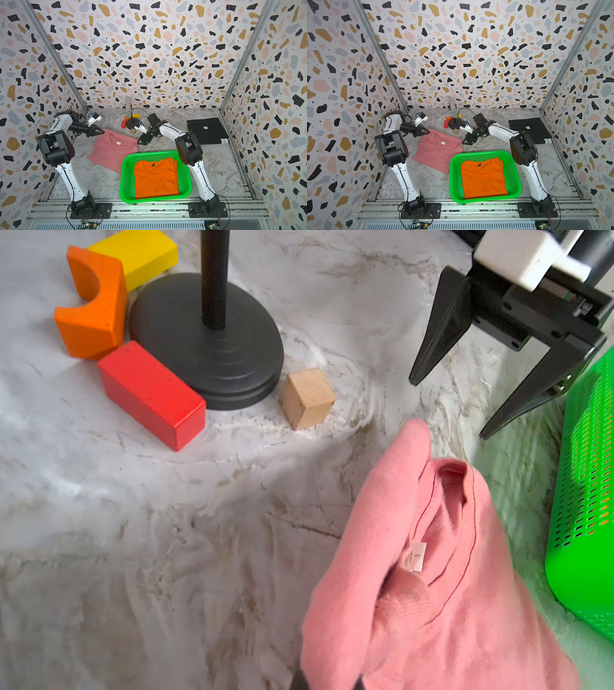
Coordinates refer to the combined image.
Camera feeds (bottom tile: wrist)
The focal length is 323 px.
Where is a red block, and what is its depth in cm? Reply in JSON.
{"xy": [151, 393], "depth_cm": 19.2}
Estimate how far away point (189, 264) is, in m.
0.272
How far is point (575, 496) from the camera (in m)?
0.300
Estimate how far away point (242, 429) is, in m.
0.240
